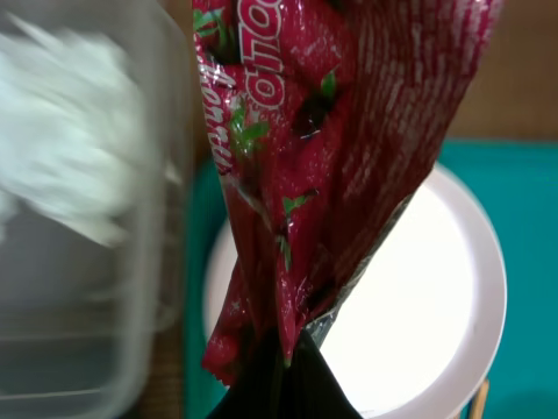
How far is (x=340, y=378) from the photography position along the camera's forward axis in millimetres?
241

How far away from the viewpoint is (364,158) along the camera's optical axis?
91 mm

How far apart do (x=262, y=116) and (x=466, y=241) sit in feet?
0.640

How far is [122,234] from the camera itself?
215 millimetres

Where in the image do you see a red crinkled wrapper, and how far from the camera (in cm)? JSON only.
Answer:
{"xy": [320, 151], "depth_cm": 9.5}

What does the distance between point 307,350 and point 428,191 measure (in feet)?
0.596

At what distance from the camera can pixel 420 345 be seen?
0.247m

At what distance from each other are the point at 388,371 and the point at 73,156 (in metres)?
0.225

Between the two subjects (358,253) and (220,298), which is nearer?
(358,253)

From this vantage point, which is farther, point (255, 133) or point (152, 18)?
point (152, 18)

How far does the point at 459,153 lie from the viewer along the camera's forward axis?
241mm

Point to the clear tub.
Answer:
(52, 290)

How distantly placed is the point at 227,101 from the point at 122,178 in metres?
0.121

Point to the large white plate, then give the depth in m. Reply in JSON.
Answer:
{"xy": [424, 304], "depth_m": 0.246}

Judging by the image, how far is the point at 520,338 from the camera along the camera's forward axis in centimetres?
26.1

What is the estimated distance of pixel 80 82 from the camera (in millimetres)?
186

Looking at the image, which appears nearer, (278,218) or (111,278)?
(278,218)

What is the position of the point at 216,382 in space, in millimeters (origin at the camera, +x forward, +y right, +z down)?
(235, -39, 107)

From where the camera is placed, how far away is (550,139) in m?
0.263

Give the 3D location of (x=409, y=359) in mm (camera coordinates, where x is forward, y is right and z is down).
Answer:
(246, 86, 99)
